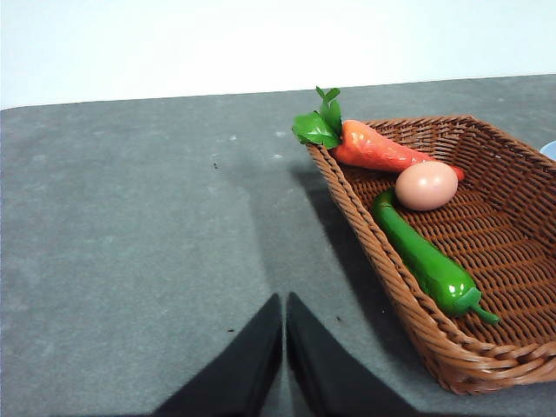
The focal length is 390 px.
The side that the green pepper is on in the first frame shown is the right.
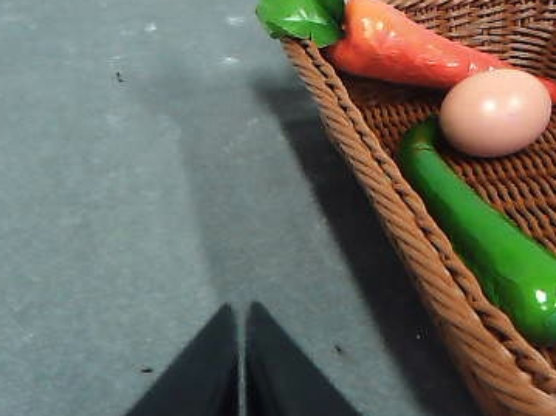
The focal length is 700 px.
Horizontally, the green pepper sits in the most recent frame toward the right.
